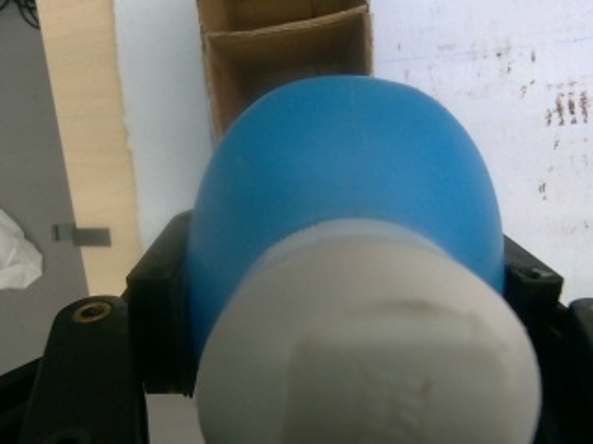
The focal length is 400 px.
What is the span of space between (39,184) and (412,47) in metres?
1.080

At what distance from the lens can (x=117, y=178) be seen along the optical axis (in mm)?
434

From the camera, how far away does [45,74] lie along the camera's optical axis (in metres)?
1.037

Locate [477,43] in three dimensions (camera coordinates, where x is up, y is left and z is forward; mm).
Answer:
(169, -170, 382)

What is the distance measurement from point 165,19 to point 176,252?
1.268 ft

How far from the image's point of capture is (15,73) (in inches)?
40.95

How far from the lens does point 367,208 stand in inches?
2.83

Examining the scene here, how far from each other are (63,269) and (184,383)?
1.230 metres

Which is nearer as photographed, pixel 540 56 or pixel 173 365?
pixel 173 365

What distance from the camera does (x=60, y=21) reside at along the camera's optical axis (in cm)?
40.9

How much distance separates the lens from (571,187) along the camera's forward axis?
0.403 metres

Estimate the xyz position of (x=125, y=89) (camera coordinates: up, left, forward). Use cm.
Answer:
(13.7, 17.7, 41.0)

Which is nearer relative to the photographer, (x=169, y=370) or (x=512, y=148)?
(x=169, y=370)

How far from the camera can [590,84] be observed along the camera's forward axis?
38.5cm

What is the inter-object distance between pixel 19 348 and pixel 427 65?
134.8 centimetres

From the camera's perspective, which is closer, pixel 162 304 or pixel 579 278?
pixel 162 304

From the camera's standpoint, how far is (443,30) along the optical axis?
381 mm
